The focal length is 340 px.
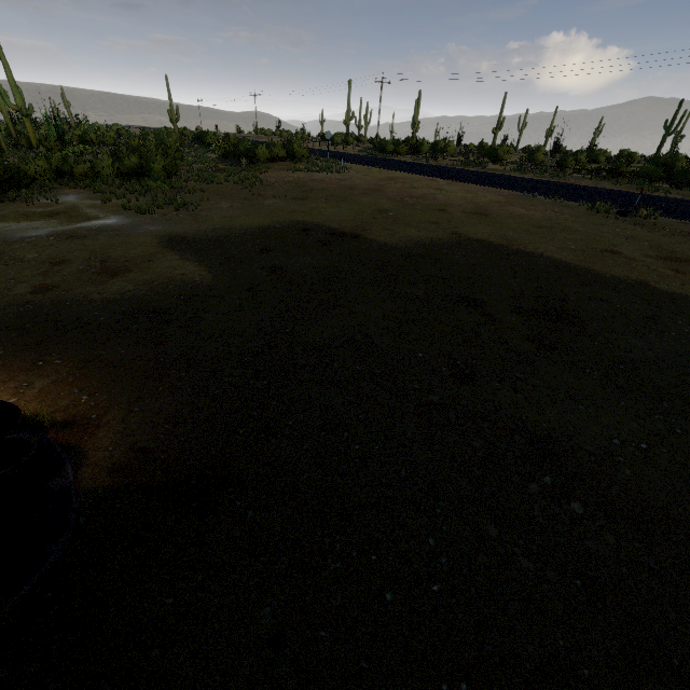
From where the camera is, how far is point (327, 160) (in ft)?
99.3

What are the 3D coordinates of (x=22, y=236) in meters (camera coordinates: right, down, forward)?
(-9.86, -3.31, 10.53)

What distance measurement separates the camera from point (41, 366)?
4.94 metres

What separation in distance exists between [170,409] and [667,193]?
104ft

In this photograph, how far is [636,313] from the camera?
725cm

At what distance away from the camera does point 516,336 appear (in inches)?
246

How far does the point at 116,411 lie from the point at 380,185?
831 inches

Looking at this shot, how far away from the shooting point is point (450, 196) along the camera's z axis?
18.8 metres

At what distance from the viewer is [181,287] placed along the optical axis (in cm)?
750

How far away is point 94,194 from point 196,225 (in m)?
9.54

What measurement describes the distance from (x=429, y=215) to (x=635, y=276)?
8.03 m

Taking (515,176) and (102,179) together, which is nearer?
(102,179)

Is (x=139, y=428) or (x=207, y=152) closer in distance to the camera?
(x=139, y=428)

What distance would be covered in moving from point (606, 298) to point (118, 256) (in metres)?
12.2

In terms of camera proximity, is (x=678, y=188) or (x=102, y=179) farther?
(x=678, y=188)

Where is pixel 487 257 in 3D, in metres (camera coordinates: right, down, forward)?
(4.22, -2.59, 10.18)

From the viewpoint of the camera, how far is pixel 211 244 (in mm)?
10422

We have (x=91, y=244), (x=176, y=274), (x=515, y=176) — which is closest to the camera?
(x=176, y=274)

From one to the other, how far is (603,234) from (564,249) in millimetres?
3304

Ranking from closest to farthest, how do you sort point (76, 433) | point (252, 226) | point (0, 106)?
point (76, 433) → point (252, 226) → point (0, 106)

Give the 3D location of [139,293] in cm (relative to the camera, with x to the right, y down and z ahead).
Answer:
(-429, -107, 720)

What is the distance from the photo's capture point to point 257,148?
28.6 metres

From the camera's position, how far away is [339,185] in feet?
70.1
